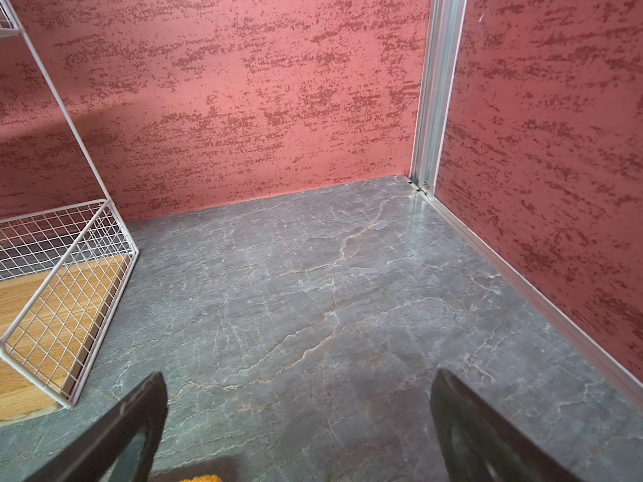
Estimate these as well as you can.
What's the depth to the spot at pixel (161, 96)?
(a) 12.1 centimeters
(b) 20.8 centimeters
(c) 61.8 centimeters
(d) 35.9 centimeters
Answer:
d
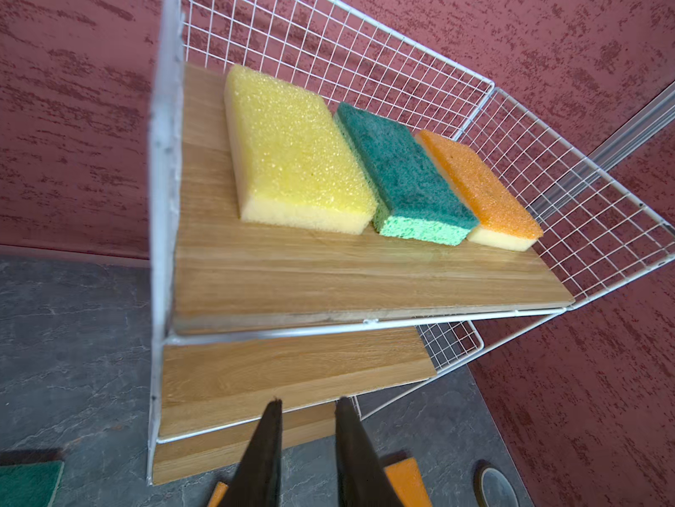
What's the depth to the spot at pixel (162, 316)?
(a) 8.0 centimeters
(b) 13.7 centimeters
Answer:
a
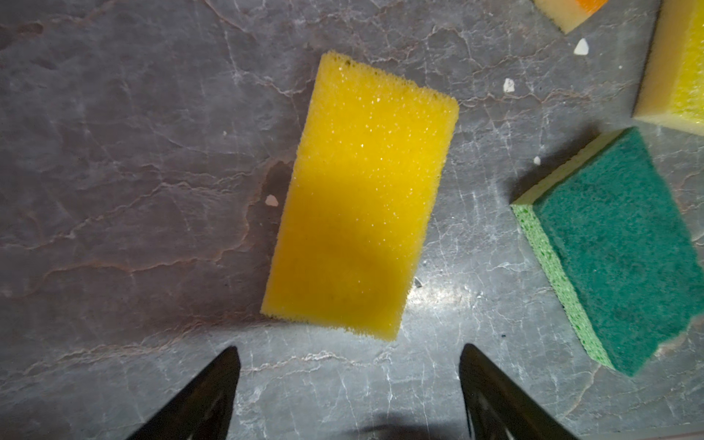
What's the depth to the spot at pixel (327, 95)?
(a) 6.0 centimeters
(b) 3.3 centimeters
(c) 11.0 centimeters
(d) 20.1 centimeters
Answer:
c
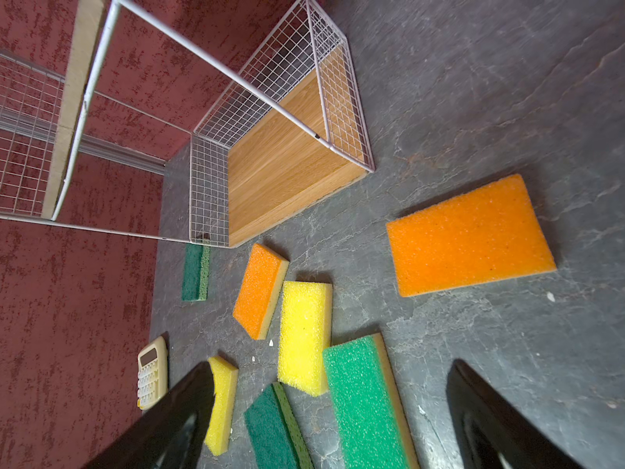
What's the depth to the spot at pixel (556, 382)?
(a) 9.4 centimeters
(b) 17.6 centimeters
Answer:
b
